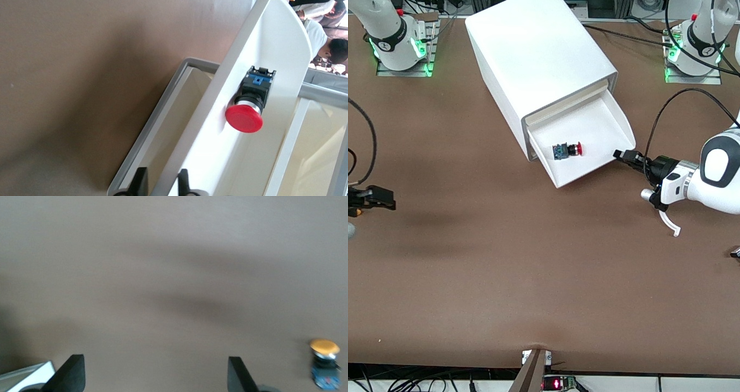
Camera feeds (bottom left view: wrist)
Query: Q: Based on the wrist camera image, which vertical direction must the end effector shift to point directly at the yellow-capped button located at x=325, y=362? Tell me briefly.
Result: Go down to aim at the yellow-capped button located at x=325, y=362.
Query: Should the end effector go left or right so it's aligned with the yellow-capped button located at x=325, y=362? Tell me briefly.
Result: Right, as far as I can tell.
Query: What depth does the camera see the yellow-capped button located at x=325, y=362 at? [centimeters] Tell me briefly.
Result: Maybe 41.1 centimeters.
